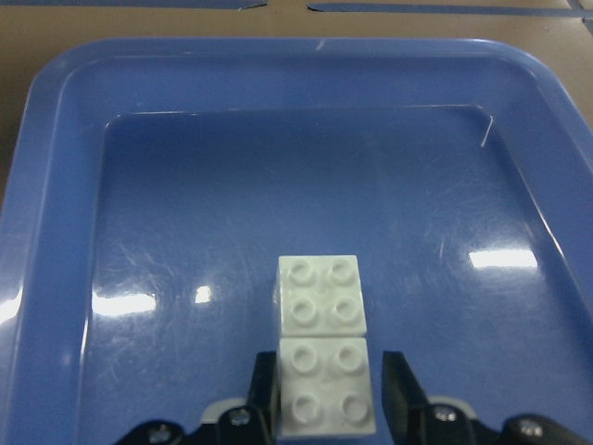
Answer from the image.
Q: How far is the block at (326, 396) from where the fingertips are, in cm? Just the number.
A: 1.5
